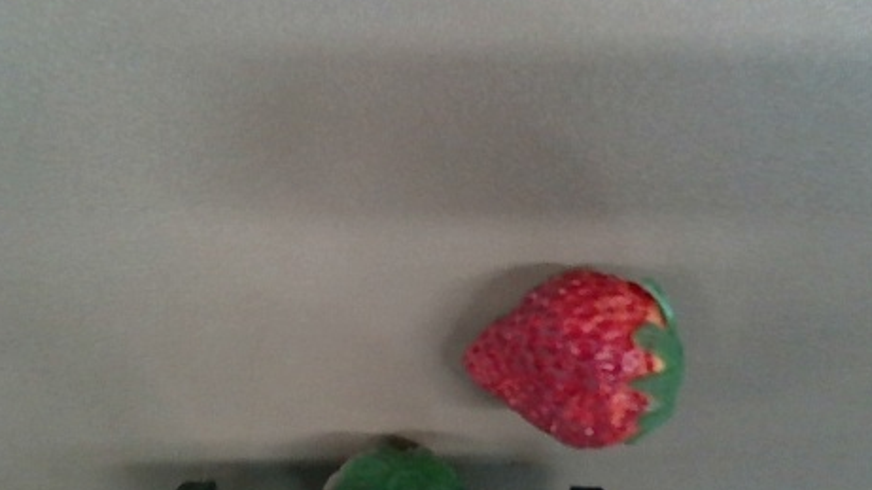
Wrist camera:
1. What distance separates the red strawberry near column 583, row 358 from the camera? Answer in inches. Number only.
4.8
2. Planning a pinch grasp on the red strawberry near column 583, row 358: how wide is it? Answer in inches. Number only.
1.3
